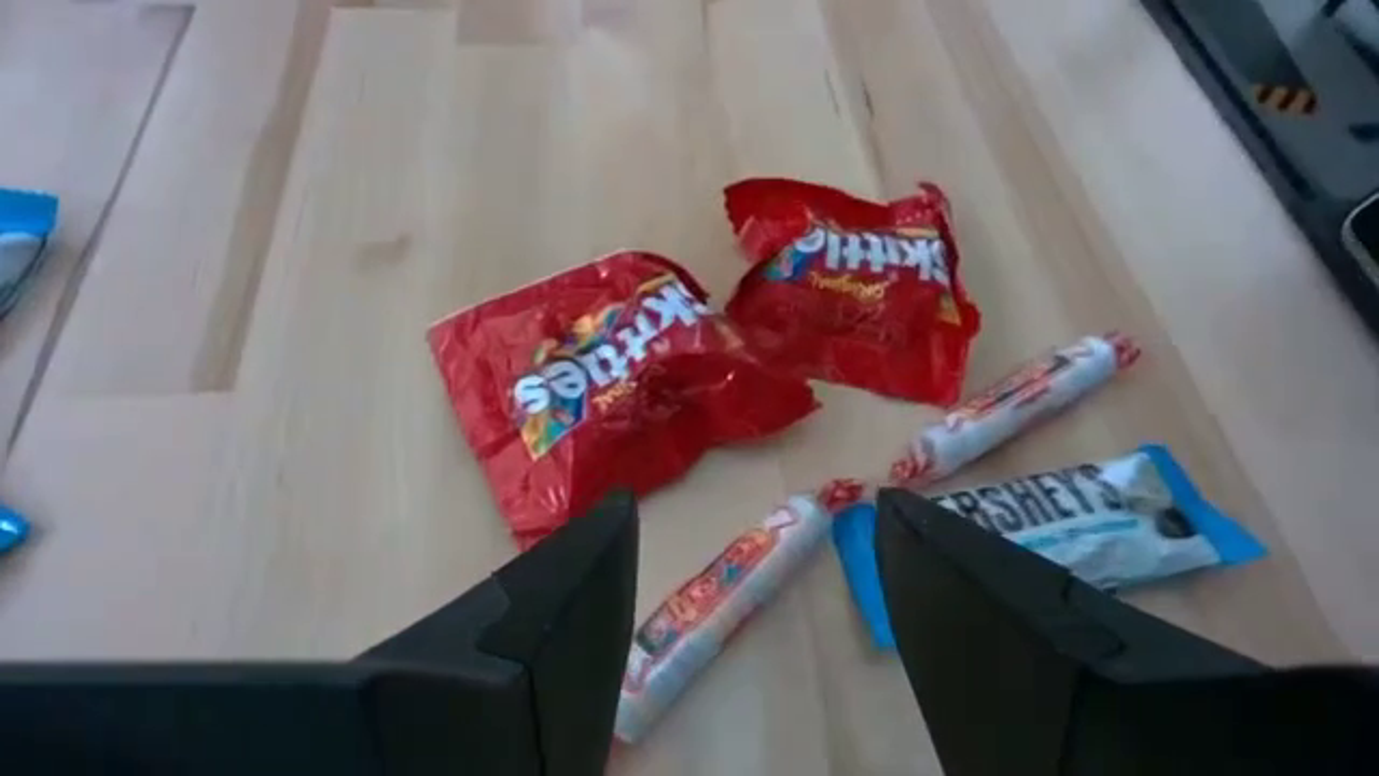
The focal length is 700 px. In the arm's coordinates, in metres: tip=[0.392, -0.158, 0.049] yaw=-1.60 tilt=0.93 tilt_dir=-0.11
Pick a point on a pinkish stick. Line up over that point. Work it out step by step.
Pinkish stick: at (722, 593)
Going straight down, the gripper lands at: (722, 596)
Offset right in the picture ≈ 0.000 m
Offset up in the picture ≈ 0.000 m
Picture right, in the arm's axes = (cos(yaw), sin(yaw)) = (cos(-1.60), sin(-1.60)) = (-0.029, -1.000)
Picture up, in the arm's axes = (-sin(yaw), cos(yaw)) = (1.000, -0.029)
Move = offset right × picture right + offset up × picture up = 0.000 × (-0.029, -1.000) + 0.000 × (1.000, -0.029) = (0.000, 0.000) m
Goal = tip + move = (0.392, -0.158) + (0.000, 0.000) = (0.392, -0.158) m
Distance to move = √(0.000² + 0.000²) = 0.000 m
Lined up before moving (within 0.02 m)? 0.000 < 0.02, so yes
